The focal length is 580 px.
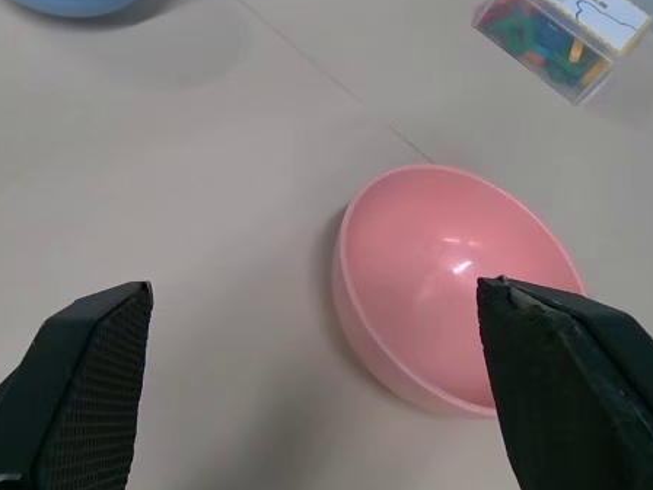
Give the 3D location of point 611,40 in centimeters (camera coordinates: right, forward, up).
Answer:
(23.6, 49.9, 17.1)

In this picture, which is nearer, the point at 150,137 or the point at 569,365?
the point at 569,365

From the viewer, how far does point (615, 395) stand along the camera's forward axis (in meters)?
0.068

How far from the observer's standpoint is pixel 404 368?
24.3 centimetres

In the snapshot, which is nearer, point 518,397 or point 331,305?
point 518,397

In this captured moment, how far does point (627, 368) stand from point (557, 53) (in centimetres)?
50.8

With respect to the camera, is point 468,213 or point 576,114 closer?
point 468,213

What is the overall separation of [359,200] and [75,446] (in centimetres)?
23.1

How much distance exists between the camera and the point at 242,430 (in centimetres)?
25.7

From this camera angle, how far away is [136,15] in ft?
1.222

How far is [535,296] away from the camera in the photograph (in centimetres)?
9.1

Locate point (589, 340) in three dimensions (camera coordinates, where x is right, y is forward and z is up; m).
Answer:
(0.033, 0.076, -0.012)

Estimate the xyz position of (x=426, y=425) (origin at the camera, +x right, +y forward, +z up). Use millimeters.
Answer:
(49, 292, -89)

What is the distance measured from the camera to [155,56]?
36.1 cm

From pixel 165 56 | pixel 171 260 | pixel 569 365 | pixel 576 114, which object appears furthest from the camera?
pixel 576 114

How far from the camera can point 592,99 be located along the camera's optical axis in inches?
21.51

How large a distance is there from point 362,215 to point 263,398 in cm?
10.4

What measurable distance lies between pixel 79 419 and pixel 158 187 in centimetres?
25.7

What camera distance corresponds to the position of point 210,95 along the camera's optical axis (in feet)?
1.188

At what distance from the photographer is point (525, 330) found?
8.7 cm

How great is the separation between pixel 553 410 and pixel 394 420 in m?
0.219

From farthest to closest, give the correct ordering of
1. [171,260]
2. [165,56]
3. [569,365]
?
1. [165,56]
2. [171,260]
3. [569,365]

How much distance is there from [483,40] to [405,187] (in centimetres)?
28.4
